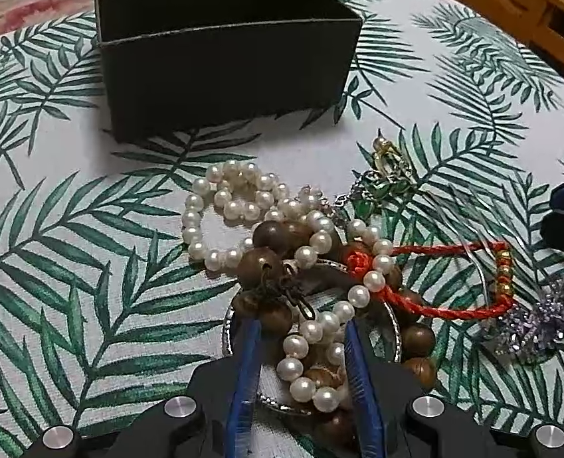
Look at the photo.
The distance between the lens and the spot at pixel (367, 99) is 0.24 metres.
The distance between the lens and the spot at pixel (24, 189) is 0.16 metres.
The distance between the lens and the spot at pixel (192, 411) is 0.08 metres.
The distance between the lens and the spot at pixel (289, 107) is 0.21 metres.
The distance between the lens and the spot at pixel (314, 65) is 0.20 metres.
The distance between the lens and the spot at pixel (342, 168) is 0.20 metres.
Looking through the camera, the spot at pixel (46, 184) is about 0.17 metres away.
